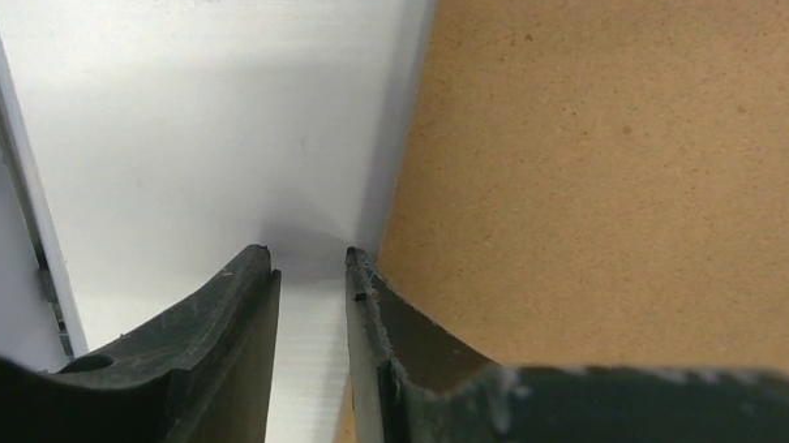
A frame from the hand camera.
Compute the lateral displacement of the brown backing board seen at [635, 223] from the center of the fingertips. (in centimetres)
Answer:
7.8 right
